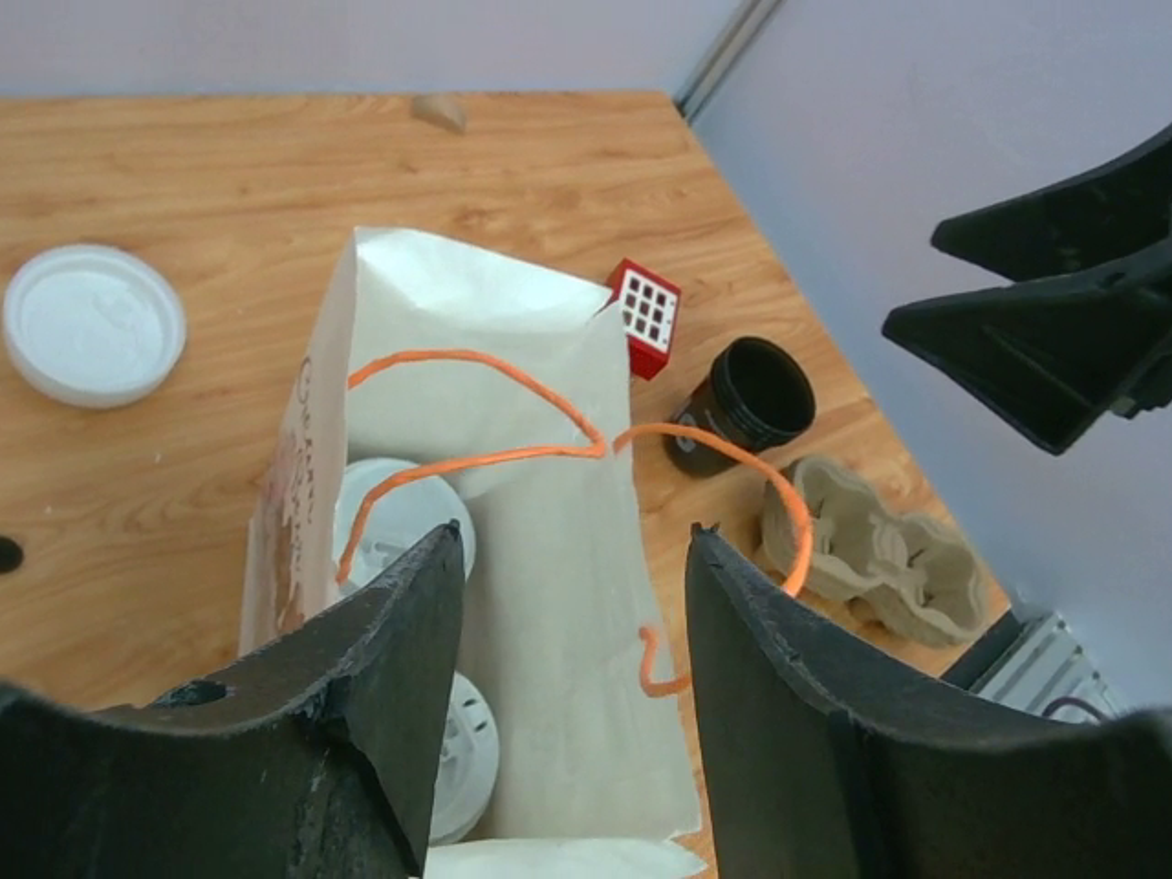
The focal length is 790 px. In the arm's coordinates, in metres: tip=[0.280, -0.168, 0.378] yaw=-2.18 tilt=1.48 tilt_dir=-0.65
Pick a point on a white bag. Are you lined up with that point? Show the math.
White bag: pixel (423, 292)
Spot straight below the gripper: (282, 809)
Gap right in the image: about -0.014 m (measured in the arm's xy plane; from this camera angle, the point appears right of the landing spot)
Gap up in the image: about 0.158 m
Image right, in the arm's axes = (cos(yaw), sin(yaw)) = (cos(-2.18), sin(-2.18)) = (-0.572, -0.820)
Image up, in the arm's axes = (-sin(yaw), cos(yaw)) = (0.820, -0.572)
Move = gap right * image right + gap up * image up = -0.014 * (-0.572, -0.820) + 0.158 * (0.820, -0.572) = (0.138, -0.079) m
Goal = tip + move = (0.280, -0.168) + (0.138, -0.079) = (0.418, -0.247) m
Distance to move = sqrt(0.138^2 + (-0.079)^2) = 0.159 m
Lined up (within 0.02 m)? 0.159 >= 0.02, so no
